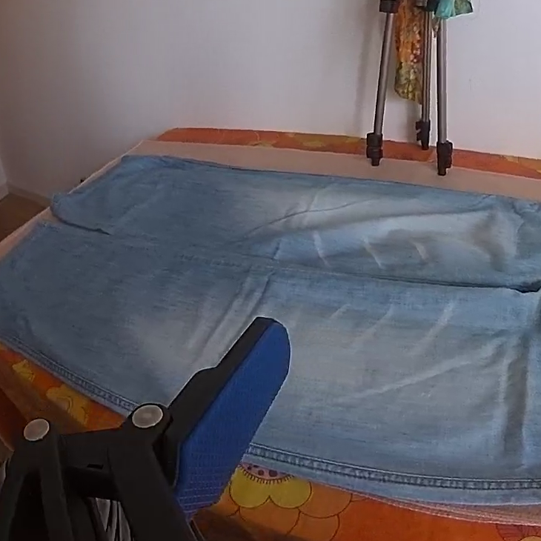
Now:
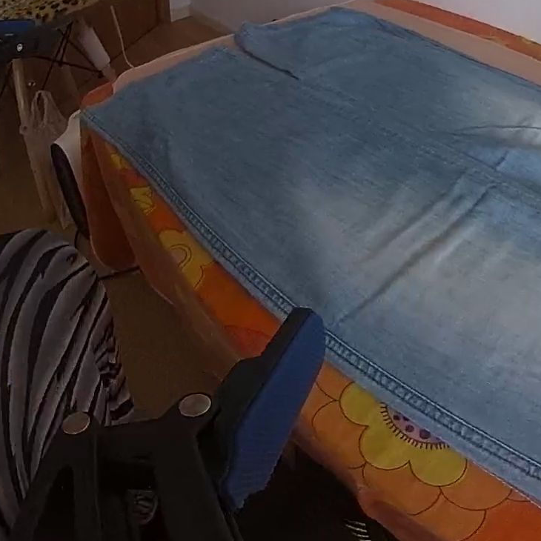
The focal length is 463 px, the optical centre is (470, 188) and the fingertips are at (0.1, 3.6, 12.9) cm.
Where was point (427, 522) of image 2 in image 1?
[298, 537]
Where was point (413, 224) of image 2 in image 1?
[220, 324]
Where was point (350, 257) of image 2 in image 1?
[182, 364]
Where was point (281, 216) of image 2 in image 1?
[125, 349]
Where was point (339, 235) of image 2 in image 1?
[169, 350]
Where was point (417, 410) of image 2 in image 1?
[260, 457]
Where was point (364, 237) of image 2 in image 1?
[187, 346]
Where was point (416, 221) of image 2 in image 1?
[222, 321]
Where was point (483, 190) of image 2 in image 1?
[266, 279]
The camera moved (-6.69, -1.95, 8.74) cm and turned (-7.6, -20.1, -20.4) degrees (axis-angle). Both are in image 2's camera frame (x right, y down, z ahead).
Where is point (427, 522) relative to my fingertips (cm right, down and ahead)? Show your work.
Same point in image 1: (298, 537)
Lens distortion: large, but it mostly cancels out here
Corrected for the turn = (298, 537) rotated by (7.6, 20.1, 20.4) degrees = (389, 383)
Shift in y = 383 - 522 = -139 px
Pixels from centre = 383 - 188 = 195 px
Depth = (focal length * move down - pixels from centre * move ahead) / shift = (463 * (-1.95) - 195 * 8.74) / (-139) = (-902.85 - 1704.3) / (-139) = -2607.15 / (-139) = 18.8 cm
Right of the camera ~ -2.1 cm
Down from the camera ~ 16.9 cm
From the fingertips = (right, down, depth) - fingertips = (-2.1, 16.9, 18.8) - (0.1, 3.6, 12.9) = (-2.2, 13.3, 5.9) cm
Between the fingers? no
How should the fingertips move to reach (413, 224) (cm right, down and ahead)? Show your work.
Same point in image 1: (220, 324)
Lens distortion: too large to triangulate
Depth by eye ~ 34.9 cm
Right of the camera = (x - centre x) * depth / focal length = (413 - 470) * 34.9 / 463 = -4.3 cm
Down from the camera = (y - centre y) * depth / focal length = (224 - 188) * 34.9 / 463 = 2.7 cm
From the fingertips = (right, down, depth) - fingertips = (-4.3, 2.7, 34.9) - (0.1, 3.6, 12.9) = (-4.4, -0.9, 22.0) cm
Between the fingers? no
